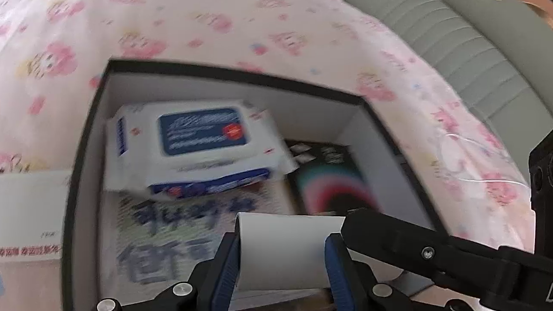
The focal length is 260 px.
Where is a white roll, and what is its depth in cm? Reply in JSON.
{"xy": [281, 248], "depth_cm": 11.3}
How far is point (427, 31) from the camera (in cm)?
61.3
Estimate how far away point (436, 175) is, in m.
0.375
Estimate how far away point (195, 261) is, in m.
0.180
